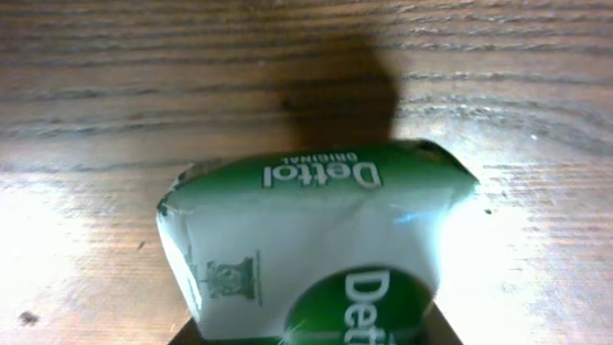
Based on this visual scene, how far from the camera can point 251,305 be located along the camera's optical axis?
6.4 cm

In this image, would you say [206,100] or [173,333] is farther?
[173,333]

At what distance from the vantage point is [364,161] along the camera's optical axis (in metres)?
0.07

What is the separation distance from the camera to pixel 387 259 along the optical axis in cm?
6.2

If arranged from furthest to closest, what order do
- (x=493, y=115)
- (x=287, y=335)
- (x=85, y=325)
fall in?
(x=85, y=325) → (x=493, y=115) → (x=287, y=335)

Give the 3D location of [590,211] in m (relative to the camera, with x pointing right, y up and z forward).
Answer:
(0.077, -0.011, 0.101)

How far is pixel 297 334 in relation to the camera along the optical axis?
6.6 centimetres

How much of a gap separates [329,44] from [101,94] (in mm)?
56

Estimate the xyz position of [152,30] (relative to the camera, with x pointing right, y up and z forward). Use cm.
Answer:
(-3.4, 3.1, 7.8)

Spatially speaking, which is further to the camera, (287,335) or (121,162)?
(121,162)

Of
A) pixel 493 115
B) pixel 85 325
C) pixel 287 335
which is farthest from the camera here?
pixel 85 325

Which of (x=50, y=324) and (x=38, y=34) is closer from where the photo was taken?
(x=38, y=34)

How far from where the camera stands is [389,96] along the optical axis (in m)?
0.09

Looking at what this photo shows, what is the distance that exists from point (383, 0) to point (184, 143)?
5.7 centimetres

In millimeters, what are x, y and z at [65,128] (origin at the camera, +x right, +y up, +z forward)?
(-62, 11, 89)

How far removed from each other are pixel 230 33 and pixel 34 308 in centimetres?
12.4

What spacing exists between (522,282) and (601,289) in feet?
0.08

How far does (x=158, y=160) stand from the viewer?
9.4 cm

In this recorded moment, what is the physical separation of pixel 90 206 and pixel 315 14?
82mm

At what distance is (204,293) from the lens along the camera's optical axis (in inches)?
2.45

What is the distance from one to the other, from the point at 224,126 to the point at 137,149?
0.081ft

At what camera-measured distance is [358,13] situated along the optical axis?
7.6cm

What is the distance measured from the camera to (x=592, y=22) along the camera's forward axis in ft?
0.25
